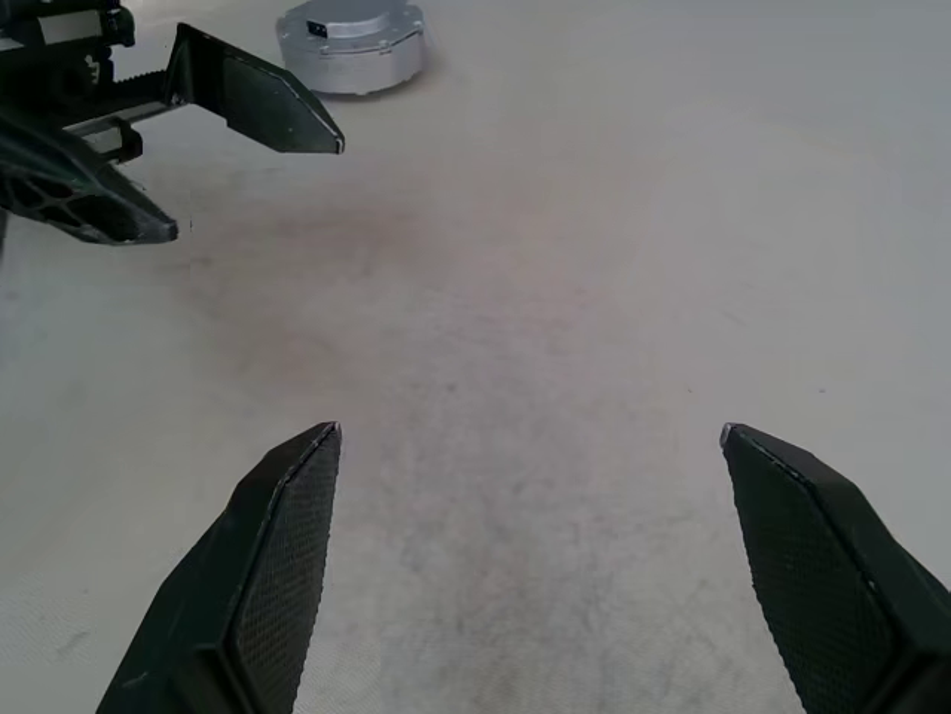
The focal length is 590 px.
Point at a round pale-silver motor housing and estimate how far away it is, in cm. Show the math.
Position in the image: (342, 45)
Edges: (281, 47), (424, 47)
Size in pixels = 424 - 281 = 143 px
True size ~ 8.8 cm
Distance = focal length * true size / size in pixels = 590 * 8.8 / 143 = 36.3 cm
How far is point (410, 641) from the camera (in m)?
0.15
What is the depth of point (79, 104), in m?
0.18
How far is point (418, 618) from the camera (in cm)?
15.5
